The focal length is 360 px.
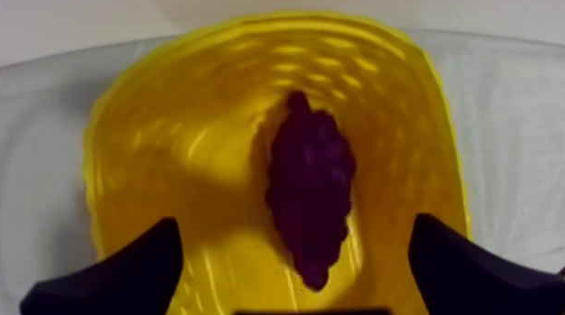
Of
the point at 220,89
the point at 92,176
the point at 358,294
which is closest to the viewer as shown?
the point at 92,176

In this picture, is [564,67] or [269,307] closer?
[269,307]

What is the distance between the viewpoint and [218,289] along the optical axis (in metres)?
0.263

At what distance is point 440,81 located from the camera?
16.7 cm

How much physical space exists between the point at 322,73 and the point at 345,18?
0.214 ft

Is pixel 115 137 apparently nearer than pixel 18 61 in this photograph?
Yes

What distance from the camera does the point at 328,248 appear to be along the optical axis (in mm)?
230

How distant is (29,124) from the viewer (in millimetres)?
282

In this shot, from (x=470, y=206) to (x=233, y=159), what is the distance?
205 mm

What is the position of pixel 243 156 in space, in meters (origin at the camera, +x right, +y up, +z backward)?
(-0.030, 0.001, -0.275)

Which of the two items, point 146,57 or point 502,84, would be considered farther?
point 502,84

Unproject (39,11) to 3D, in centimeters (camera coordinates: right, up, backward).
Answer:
(-20.2, 12.1, -22.5)

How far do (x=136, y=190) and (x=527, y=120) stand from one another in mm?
339

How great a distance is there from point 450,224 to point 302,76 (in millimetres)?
139

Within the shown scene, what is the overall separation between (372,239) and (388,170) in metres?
0.061

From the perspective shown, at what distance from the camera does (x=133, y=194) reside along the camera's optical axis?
20.0cm

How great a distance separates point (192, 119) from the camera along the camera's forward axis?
252 millimetres

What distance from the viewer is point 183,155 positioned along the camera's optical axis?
0.875 ft

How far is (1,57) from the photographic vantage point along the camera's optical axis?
277 mm

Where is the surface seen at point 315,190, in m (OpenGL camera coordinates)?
(0.021, -0.021, -0.227)

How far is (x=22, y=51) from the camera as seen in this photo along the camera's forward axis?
275 mm

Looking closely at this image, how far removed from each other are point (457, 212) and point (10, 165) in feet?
1.249

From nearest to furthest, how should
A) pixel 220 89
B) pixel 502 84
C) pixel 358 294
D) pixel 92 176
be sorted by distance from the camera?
pixel 92 176 < pixel 220 89 < pixel 358 294 < pixel 502 84
